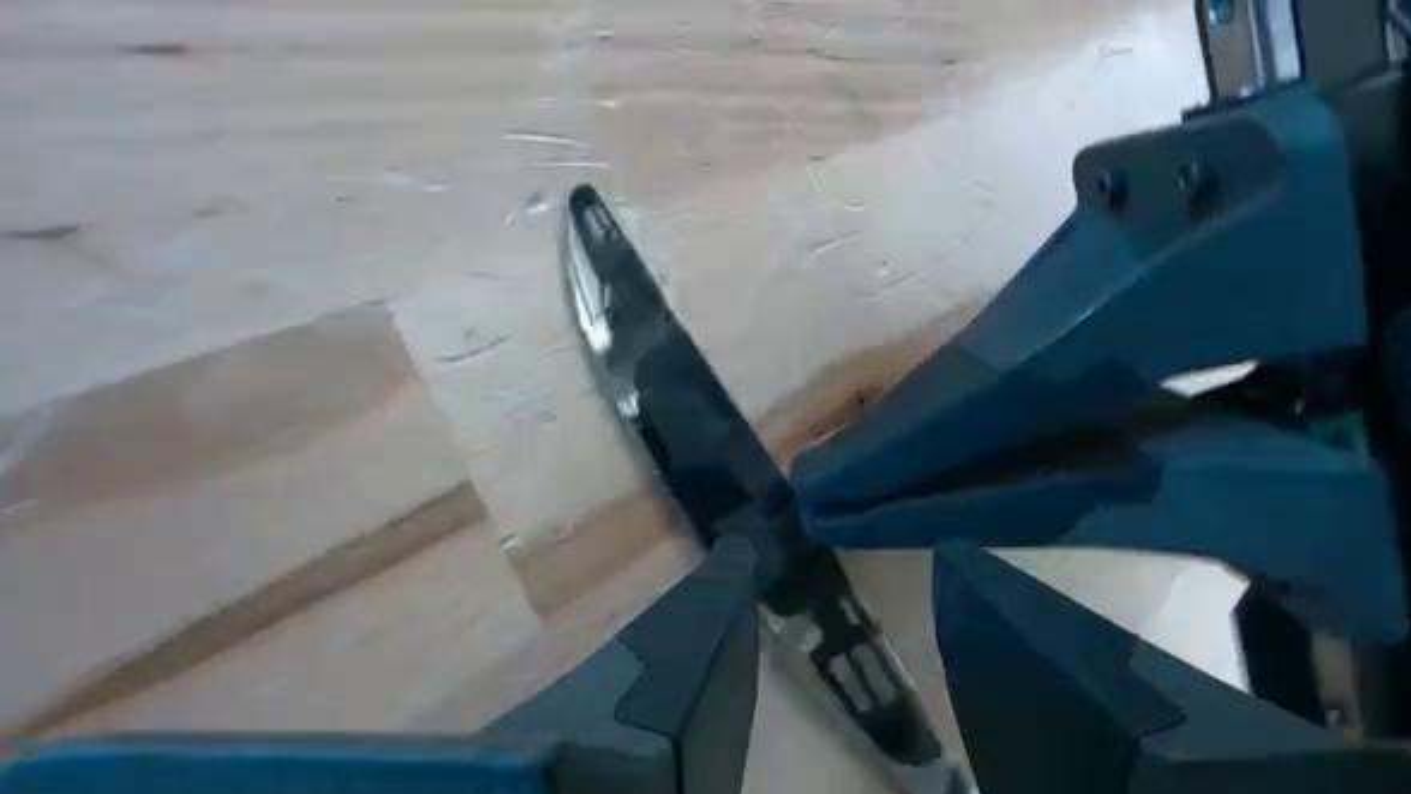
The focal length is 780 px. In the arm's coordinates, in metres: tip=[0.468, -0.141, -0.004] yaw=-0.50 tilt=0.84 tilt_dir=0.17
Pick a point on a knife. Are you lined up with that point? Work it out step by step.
Knife: pixel (723, 478)
Spot straight below the gripper: (842, 574)
Offset right in the picture: about -0.021 m
Offset up in the picture: about 0.012 m
Picture right, in the arm's axes = (cos(yaw), sin(yaw)) = (cos(-0.50), sin(-0.50)) = (0.878, -0.479)
Picture up, in the arm's axes = (-sin(yaw), cos(yaw)) = (0.479, 0.878)
Move = offset right * picture right + offset up * picture up = -0.021 * (0.878, -0.479) + 0.012 * (0.479, 0.878) = (-0.013, 0.021) m
New position = tip + move = (0.468, -0.141) + (-0.013, 0.021) = (0.455, -0.120) m
Distance to move = sqrt((-0.013)^2 + 0.021^2) = 0.025 m
Lined up (within 0.02 m)? 0.025 >= 0.02, so no
